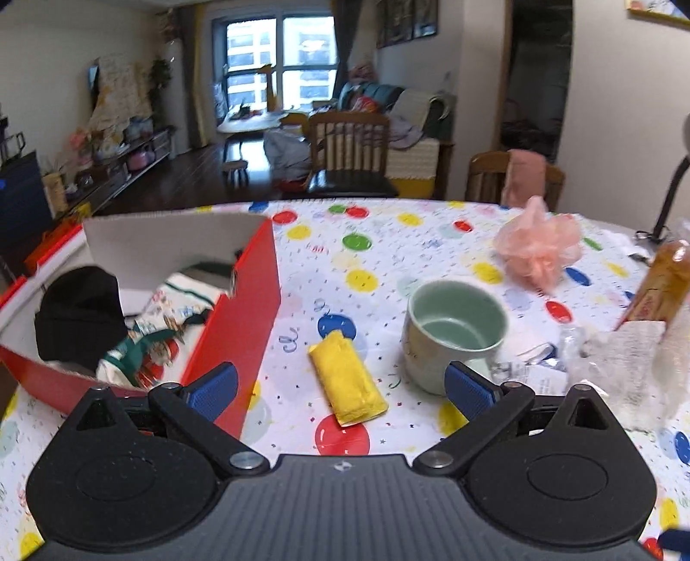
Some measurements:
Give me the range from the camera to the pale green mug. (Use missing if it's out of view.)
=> 29.2cm.
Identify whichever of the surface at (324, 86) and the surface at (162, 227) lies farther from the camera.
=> The surface at (324, 86).
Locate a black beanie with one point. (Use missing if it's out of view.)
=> (80, 317)
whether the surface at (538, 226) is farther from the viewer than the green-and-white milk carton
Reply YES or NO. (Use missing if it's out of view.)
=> missing
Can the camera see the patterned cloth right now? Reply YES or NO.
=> YES.
